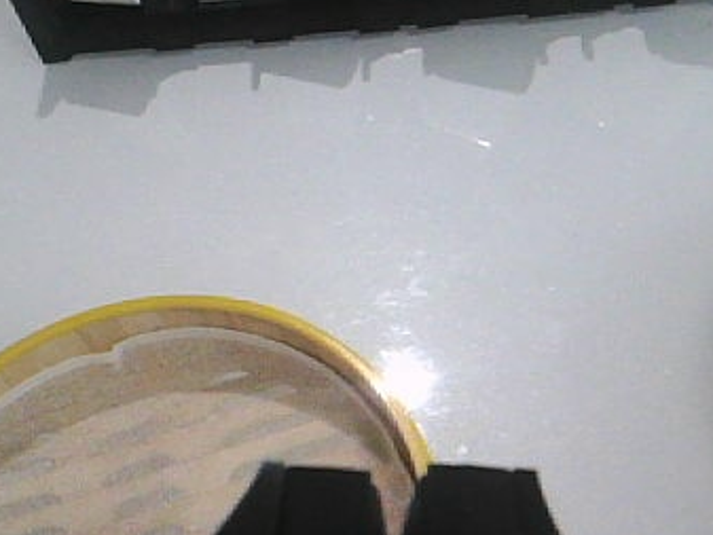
real distance the spot at pixel column 13, row 104 to the spot at pixel column 290, row 134 - 16.4 cm.
the spot at pixel column 496, row 330 camera depth - 47.6 cm.
straight-line distance the spot at pixel column 601, row 411 to the spot at pixel column 496, row 330 - 6.2 cm.
the spot at pixel column 601, row 411 z distance from camera - 44.5 cm.
lens-to-spot at pixel column 692, row 476 distance - 42.1 cm.
